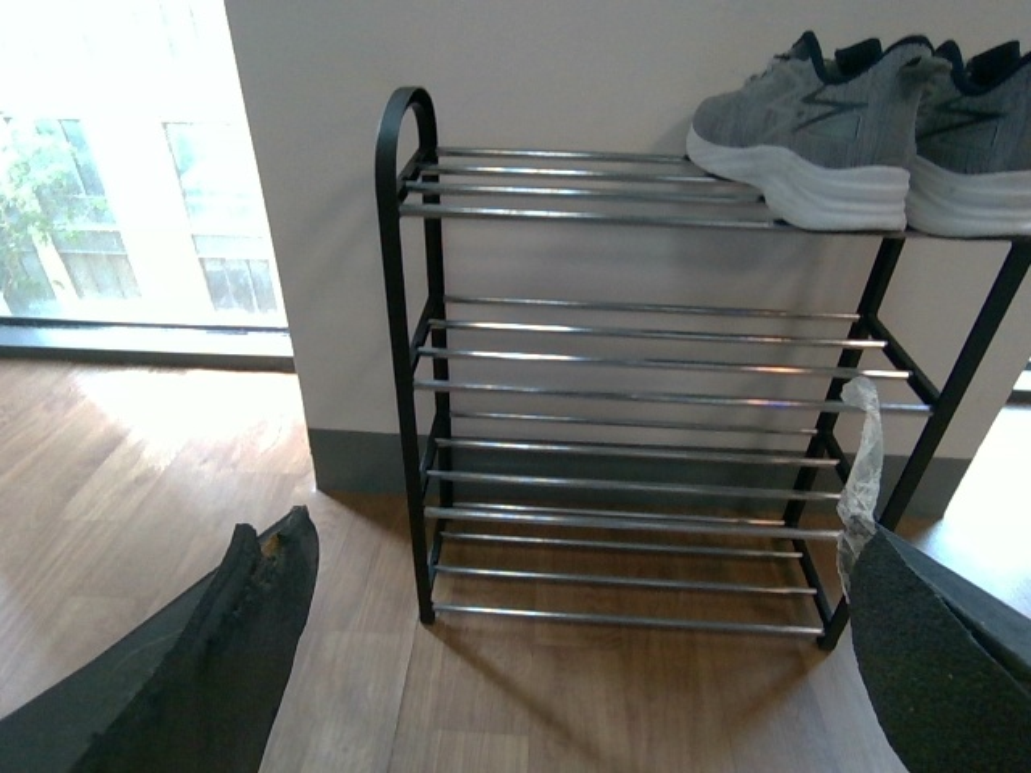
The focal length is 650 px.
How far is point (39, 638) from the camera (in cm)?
68.8
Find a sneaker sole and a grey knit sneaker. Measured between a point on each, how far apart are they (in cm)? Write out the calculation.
Sneaker sole: pixel (814, 197), depth ≈ 39.8 cm
Grey knit sneaker: pixel (814, 132), depth ≈ 39.1 cm
Offset in the image plane ≈ 3.8 cm
Depth offset = 39.8 - 39.1 = 0.7 cm
Total distance = sqrt(offset in the image plane^2 + depth offset^2) = sqrt(3.8^2 + 0.7^2) = 3.9 cm
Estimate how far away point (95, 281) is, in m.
1.325
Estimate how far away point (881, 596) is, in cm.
8.6
